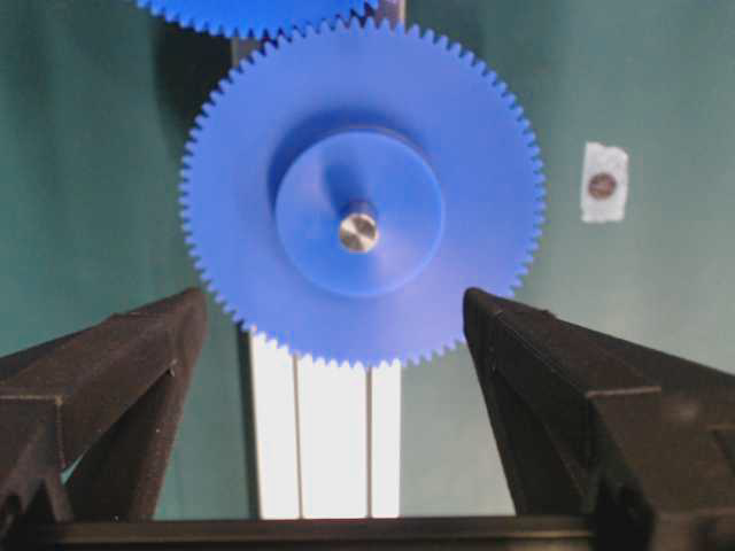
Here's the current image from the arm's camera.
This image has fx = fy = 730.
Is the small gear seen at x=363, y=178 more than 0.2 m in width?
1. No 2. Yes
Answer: 1. No
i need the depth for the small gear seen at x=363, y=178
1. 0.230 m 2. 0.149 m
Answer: 1. 0.230 m
